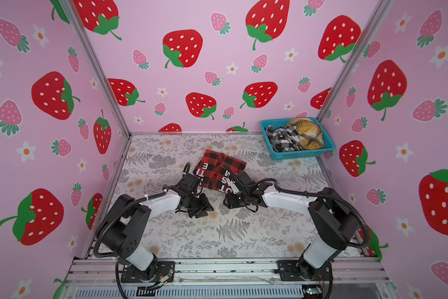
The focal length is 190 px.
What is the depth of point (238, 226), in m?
0.868
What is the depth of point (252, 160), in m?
1.104
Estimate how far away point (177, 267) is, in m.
0.775
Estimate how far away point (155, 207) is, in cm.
53.7
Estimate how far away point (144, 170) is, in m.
1.060
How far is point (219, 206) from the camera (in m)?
0.929
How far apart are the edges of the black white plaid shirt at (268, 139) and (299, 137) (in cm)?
20.0
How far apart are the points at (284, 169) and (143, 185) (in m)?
0.760
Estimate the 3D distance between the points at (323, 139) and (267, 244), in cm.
67.0
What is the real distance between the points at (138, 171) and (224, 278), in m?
0.659
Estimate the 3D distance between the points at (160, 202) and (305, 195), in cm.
41.3
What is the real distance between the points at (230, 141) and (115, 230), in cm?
86.0
